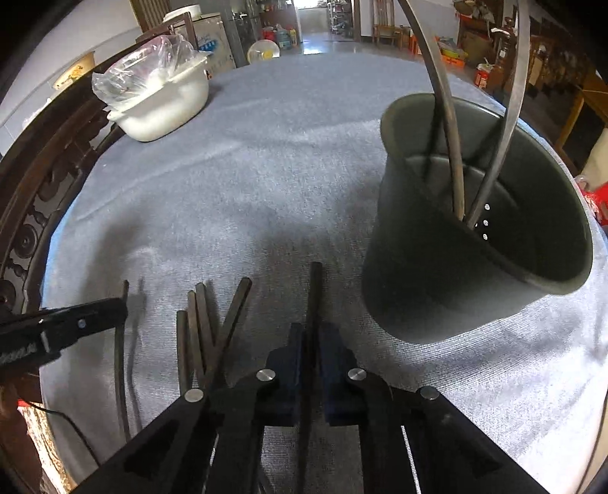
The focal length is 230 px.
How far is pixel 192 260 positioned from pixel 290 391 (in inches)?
5.00

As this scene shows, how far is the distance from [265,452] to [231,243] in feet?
0.450

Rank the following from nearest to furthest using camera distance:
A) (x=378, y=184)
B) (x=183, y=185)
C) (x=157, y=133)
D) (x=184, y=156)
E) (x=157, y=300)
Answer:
(x=157, y=300)
(x=378, y=184)
(x=183, y=185)
(x=184, y=156)
(x=157, y=133)

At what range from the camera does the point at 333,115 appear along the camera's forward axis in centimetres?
21.9

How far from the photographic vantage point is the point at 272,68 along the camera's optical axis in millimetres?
336

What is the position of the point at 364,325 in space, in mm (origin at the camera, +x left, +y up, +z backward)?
(-32, -32, -125)

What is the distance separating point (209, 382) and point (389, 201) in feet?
0.413

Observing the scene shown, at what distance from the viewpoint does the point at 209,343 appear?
0.126m

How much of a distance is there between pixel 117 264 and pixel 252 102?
266 mm

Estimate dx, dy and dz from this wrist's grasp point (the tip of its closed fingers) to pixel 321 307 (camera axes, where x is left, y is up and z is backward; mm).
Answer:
(-7, 14, -3)

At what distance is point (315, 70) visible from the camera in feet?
1.004

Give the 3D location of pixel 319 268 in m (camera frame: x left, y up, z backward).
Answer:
(-0.007, 0.000, -0.142)

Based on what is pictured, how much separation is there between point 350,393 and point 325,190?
0.142 meters

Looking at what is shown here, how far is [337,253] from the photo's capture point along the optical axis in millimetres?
146

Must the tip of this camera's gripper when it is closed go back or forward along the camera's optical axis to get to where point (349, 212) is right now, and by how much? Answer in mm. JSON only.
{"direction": "forward", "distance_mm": 29}

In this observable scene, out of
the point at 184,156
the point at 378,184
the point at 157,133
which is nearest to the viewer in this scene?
the point at 378,184

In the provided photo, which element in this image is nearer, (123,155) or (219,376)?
(219,376)

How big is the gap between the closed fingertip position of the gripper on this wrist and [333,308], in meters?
0.019

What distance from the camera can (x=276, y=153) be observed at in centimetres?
19.6

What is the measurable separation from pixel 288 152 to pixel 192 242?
116 mm

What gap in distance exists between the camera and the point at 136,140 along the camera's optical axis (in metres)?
0.278

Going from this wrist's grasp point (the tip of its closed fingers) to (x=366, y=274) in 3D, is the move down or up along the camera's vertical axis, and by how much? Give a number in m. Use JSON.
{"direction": "up", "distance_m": 0.033}

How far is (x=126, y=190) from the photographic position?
0.213 m

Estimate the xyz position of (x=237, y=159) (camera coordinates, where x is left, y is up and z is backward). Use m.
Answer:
(0.068, 0.105, -0.200)

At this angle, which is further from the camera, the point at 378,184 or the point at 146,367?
the point at 378,184

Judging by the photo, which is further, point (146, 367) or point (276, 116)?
point (276, 116)

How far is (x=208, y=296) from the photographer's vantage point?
0.467 feet
